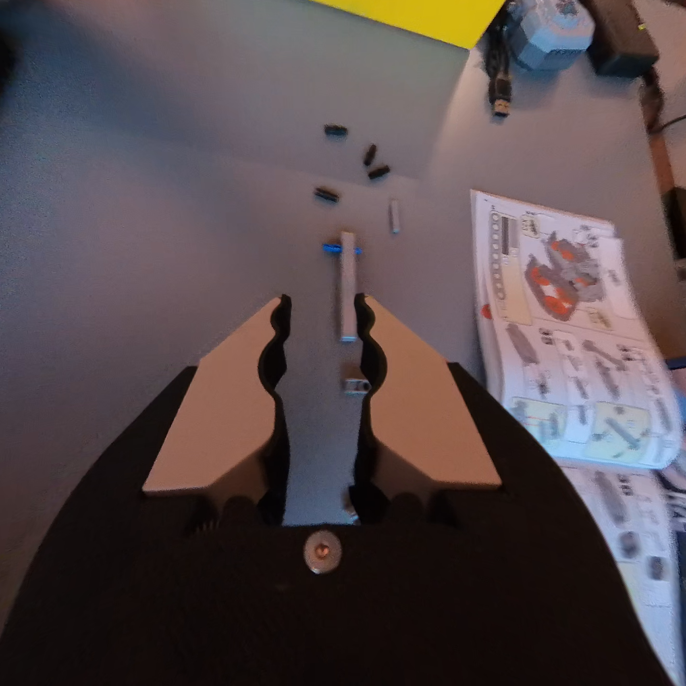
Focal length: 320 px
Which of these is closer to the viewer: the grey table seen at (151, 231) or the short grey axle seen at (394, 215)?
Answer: grey table
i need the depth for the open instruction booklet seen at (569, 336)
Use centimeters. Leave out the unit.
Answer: 21.9
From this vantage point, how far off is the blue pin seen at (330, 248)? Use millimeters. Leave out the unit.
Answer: 202
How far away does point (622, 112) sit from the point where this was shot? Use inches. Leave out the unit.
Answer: 12.3
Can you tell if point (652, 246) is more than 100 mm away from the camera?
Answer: Yep
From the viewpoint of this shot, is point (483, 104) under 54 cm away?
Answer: Yep
